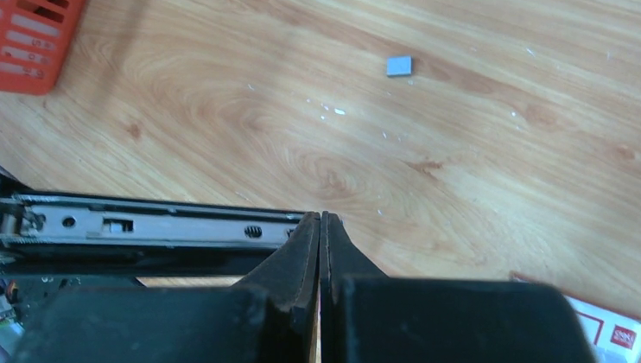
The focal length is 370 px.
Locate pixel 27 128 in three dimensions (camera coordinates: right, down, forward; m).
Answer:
(-0.316, -0.057, 0.394)

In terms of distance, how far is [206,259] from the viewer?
14.5 centimetres

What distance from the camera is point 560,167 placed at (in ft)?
0.732

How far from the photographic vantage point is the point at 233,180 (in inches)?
11.90

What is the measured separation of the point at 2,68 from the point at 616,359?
50.2 centimetres

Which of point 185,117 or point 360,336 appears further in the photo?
point 185,117

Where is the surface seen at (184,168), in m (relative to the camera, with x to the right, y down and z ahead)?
(-0.118, -0.012, 0.320)

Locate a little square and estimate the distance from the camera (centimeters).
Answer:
[399,66], 25.5 centimeters

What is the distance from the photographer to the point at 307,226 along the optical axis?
12.4 centimetres

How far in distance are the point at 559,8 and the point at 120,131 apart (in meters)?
0.363

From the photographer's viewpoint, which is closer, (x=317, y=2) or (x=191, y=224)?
(x=191, y=224)

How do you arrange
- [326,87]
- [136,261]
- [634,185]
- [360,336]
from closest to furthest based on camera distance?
[360,336] < [136,261] < [634,185] < [326,87]

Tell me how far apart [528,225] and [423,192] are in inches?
2.59

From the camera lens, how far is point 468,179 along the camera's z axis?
9.48 inches

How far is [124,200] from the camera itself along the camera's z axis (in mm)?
136

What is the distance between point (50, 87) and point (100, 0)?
10.1 centimetres

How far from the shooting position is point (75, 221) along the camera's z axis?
12.5cm

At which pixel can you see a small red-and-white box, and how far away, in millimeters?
(614, 342), 200 millimeters

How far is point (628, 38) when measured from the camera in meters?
0.214
